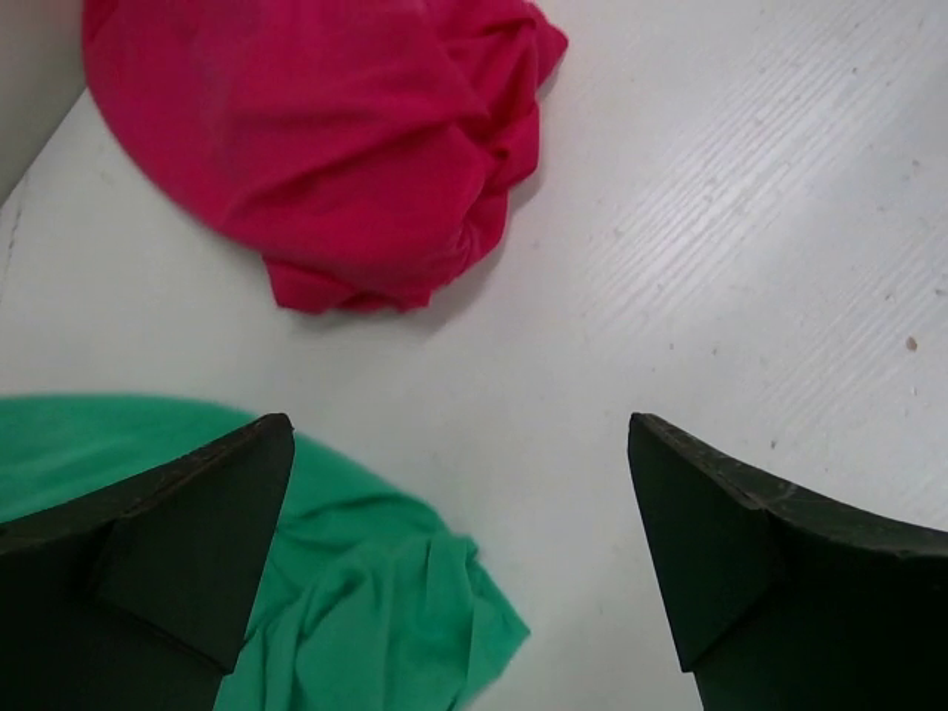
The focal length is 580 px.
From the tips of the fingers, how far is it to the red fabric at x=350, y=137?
Around 17.0 centimetres
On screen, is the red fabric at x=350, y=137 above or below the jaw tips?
Above
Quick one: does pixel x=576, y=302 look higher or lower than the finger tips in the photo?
Higher
